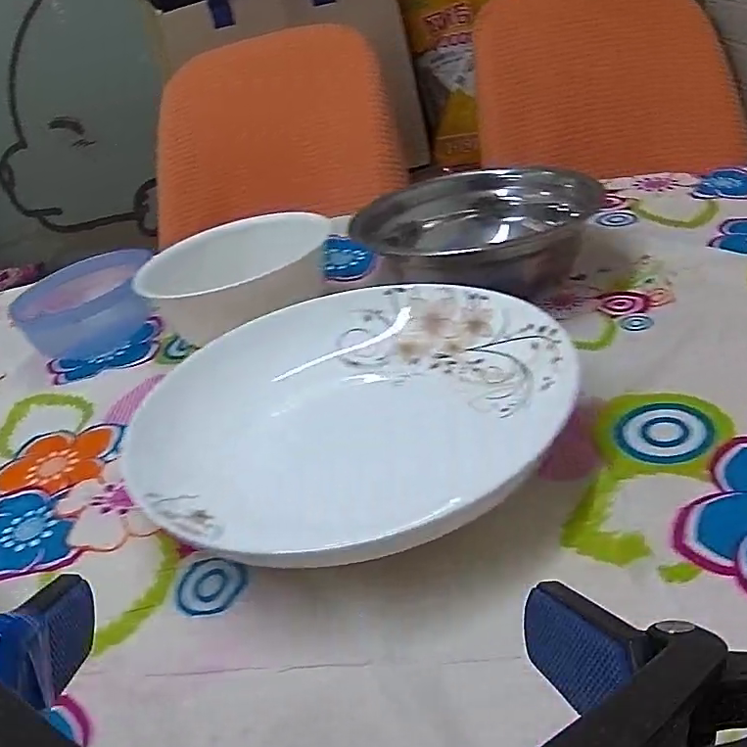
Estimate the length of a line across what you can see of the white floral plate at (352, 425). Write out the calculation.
Real span ≈ 17.3 cm
Opposite edges: (126, 489), (580, 365)
Apparent span = √((580 − 126)² + (489 − 365)²) = 471 px
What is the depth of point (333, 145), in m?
0.929
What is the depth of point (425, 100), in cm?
122.2
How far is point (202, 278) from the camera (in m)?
0.451
